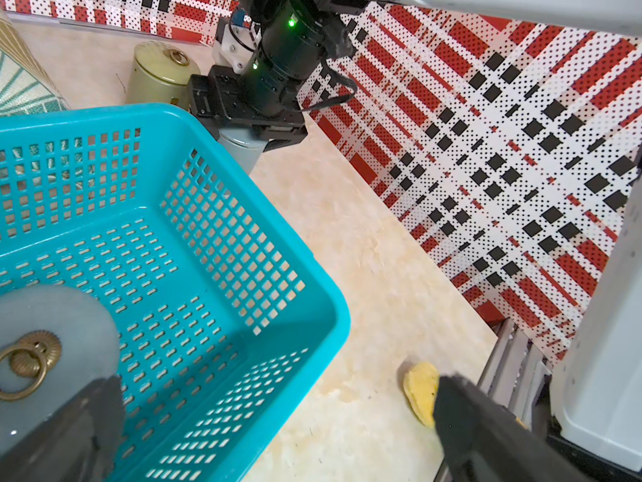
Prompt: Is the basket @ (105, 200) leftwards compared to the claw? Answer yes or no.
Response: yes

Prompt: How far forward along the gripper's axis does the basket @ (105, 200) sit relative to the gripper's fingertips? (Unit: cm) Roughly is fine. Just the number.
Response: 23

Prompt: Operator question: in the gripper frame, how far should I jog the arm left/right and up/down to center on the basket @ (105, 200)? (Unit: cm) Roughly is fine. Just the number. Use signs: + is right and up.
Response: (-17, -6)

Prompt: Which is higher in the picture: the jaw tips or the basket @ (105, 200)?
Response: the basket @ (105, 200)

